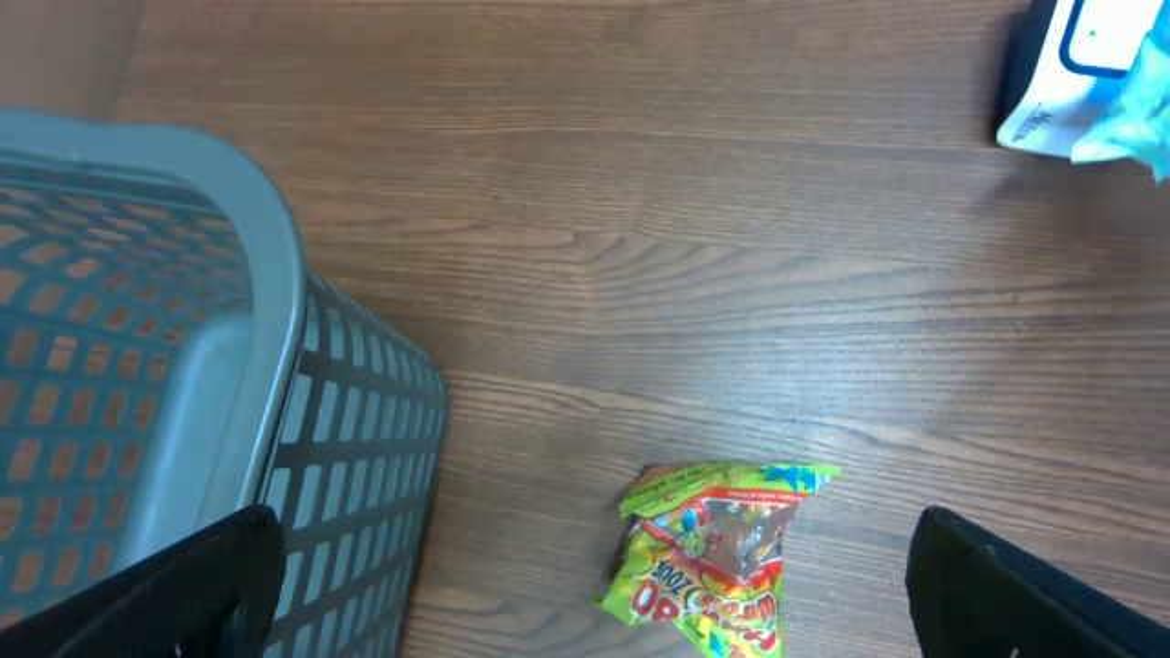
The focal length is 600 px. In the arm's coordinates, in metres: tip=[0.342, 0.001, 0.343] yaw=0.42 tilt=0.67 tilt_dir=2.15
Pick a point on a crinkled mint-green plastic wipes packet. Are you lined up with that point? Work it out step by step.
Crinkled mint-green plastic wipes packet: at (1130, 130)
Where the gripper would land if lowered vertically: (644, 475)
Offset right in the picture ≈ 0.297 m
Offset up in the picture ≈ 0.207 m
Picture right, in the arm's axes = (cos(yaw), sin(yaw)) = (cos(0.42), sin(0.42)) = (0.913, 0.408)
Picture up, in the arm's axes = (-sin(yaw), cos(yaw)) = (-0.408, 0.913)
Move = offset right × picture right + offset up × picture up = 0.297 × (0.913, 0.408) + 0.207 × (-0.408, 0.913) = (0.187, 0.310) m
Goal = tip + move = (0.342, 0.001) + (0.187, 0.310) = (0.529, 0.311) m
Distance to move = √(0.187² + 0.310²) = 0.362 m
Lined up (within 0.02 m)? 0.362 ≥ 0.02, so no
